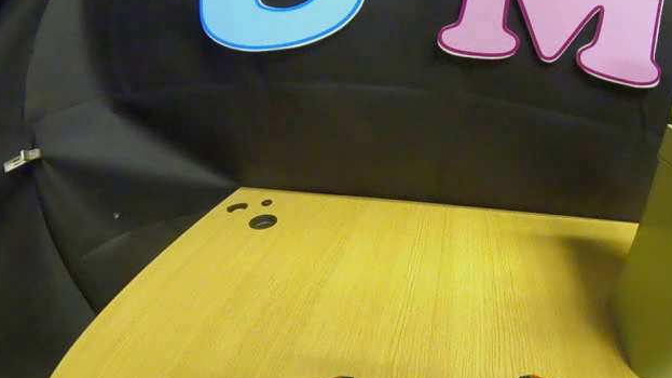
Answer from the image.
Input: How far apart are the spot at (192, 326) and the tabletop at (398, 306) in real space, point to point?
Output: 10.9 inches
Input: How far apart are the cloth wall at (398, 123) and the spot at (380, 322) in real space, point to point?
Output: 14.0 inches
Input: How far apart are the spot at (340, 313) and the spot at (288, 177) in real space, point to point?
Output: 15.2 inches
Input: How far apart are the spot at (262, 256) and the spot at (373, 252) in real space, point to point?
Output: 7.1 inches
